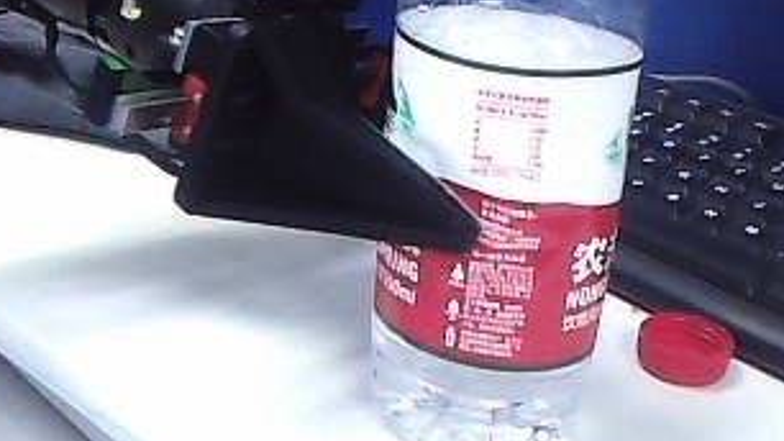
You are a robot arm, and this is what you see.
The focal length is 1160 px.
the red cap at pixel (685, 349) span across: 3.2cm.
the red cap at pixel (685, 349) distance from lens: 40.4cm.
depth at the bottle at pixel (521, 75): 29.8cm.
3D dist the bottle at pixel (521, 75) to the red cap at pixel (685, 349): 15.2cm.
